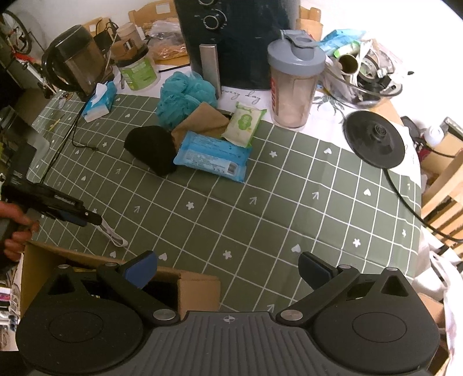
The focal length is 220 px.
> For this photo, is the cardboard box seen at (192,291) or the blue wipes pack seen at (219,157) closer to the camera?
cardboard box
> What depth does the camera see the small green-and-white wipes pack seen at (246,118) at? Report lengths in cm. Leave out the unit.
38.5
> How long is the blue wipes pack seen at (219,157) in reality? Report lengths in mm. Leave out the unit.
119
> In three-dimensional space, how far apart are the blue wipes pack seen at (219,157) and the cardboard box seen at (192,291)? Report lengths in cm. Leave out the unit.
24.4
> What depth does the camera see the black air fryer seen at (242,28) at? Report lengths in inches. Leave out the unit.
11.5
